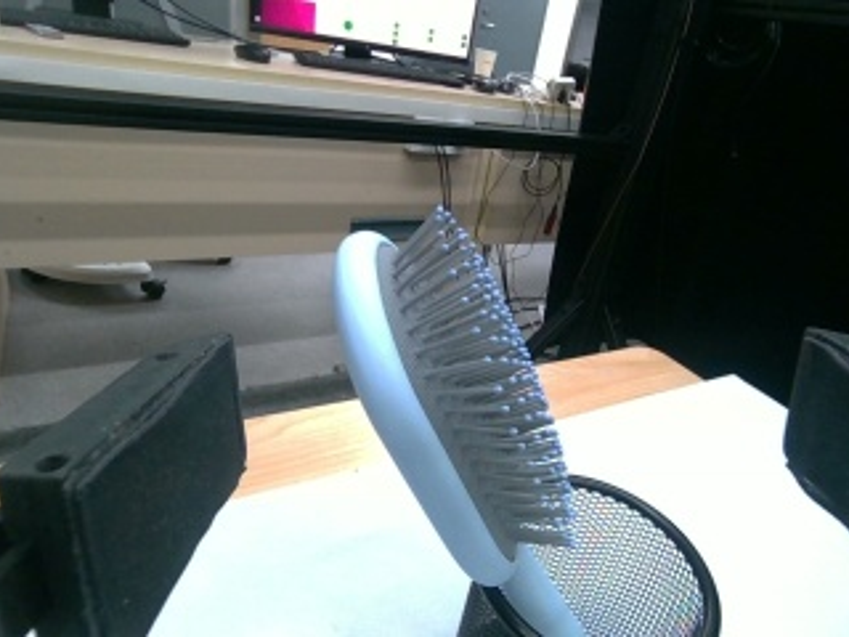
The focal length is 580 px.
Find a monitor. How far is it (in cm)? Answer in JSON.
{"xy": [404, 27], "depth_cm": 157.4}
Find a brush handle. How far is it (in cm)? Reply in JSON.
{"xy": [534, 595], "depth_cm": 18.5}
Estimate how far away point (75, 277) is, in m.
1.63
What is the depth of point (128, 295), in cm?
172.2
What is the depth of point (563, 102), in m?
1.61
